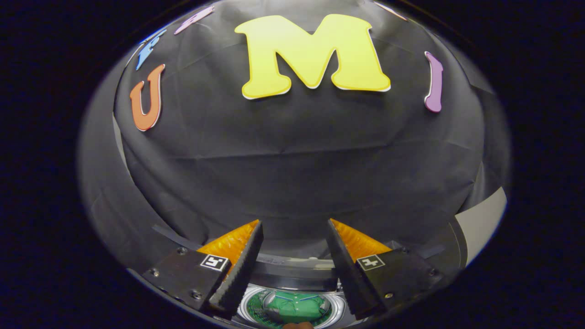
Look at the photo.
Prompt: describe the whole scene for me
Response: A fisheye wrist view looks at a wrinkled black cloth with colorful cutout letters on it, including a big yellow M, an orange U and a purple J-like letter. Two gripper fingers with orange inner pads and small black-and-white markers reach in from the bottom, open and with nothing held between the tips. A green object is partly visible at the bottom edge, and the image corners are black.

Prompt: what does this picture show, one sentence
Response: An open two-finger gripper with orange pads in front of a black cloth surface with several colorful letter cutouts, seen through a fisheye lens.

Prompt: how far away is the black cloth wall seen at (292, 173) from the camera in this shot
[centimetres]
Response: 42.4 centimetres, roughly.

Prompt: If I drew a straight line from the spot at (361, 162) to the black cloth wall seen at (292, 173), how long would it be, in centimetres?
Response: approx 20.3 centimetres

